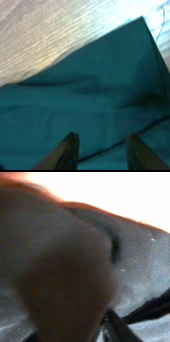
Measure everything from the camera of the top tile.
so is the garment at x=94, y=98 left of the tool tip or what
yes
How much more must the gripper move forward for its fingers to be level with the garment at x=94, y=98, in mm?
about 138 mm
